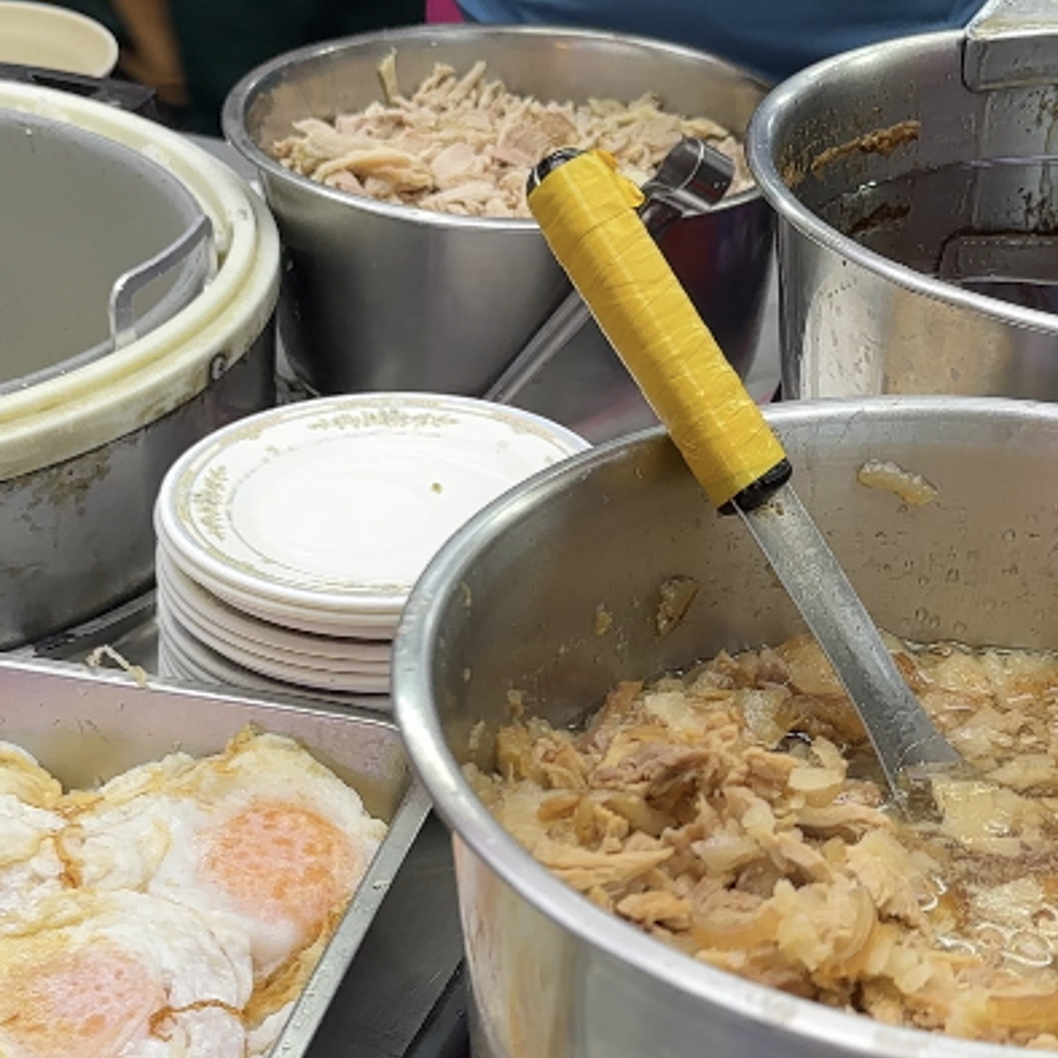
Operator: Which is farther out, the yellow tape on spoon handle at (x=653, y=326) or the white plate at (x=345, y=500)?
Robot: the white plate
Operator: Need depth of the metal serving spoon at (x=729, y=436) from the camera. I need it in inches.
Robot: The metal serving spoon at (x=729, y=436) sits about 30.8in away.
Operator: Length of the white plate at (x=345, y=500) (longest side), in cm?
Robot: Approximately 15.3cm.
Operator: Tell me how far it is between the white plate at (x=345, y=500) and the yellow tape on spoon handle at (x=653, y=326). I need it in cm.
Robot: 25.9cm
